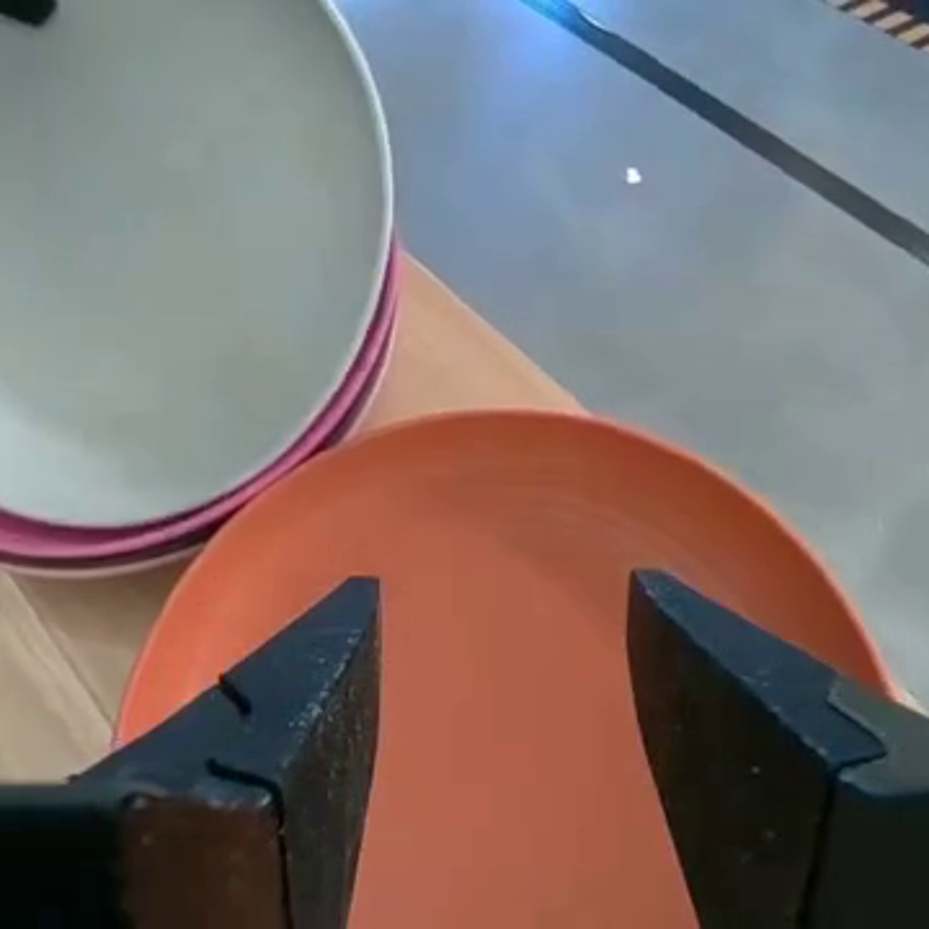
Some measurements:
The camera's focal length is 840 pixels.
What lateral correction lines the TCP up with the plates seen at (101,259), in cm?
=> Should be 13.1 cm to the left.
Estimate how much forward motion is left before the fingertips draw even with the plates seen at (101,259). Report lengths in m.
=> It's 0.222 m.
